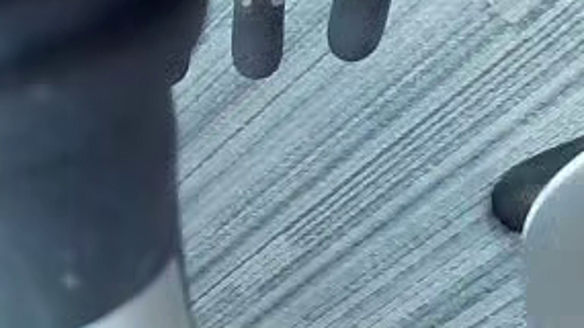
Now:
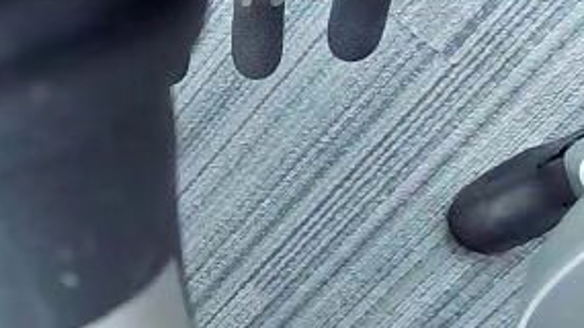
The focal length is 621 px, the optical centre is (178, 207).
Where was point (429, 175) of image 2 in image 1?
[481, 149]
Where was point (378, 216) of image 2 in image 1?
[422, 184]
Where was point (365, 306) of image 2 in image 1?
[395, 271]
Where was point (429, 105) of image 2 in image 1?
[492, 78]
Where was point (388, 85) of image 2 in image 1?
[450, 56]
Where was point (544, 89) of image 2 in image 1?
out of view
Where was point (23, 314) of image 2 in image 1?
on the gripper
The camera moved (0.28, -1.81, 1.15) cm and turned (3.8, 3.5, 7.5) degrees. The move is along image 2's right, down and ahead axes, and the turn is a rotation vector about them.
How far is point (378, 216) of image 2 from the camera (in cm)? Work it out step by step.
Match in image 1: (422, 184)
Lens distortion: small
Without the rotation = (422, 184) rotated by (-3.8, -3.5, -7.5) degrees = (377, 197)
Parallax in y = 197 − 216 = -19 px
Pixels from centre = 197 − 207 = -10 px
Depth = (focal length × move down − pixels from centre × move ahead) / parallax = (621 × (-1.81) − (-10) × 1.15) / (-19) = (-1124.01 − (-11.5)) / (-19) = -1112.51 / (-19) = 58.6 cm
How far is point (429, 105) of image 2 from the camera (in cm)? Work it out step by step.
Match in image 1: (492, 78)
Lens distortion: small
Without the rotation = (492, 78) rotated by (-3.8, -3.5, -7.5) degrees = (426, 88)
Parallax in y = 88 − 105 = -17 px
Pixels from centre = 88 − 207 = -119 px
Depth = (focal length × move down − pixels from centre × move ahead) / parallax = (621 × (-1.81) − (-119) × 1.15) / (-17) = (-1124.01 − (-136.85)) / (-17) = -987.16 / (-17) = 58.1 cm
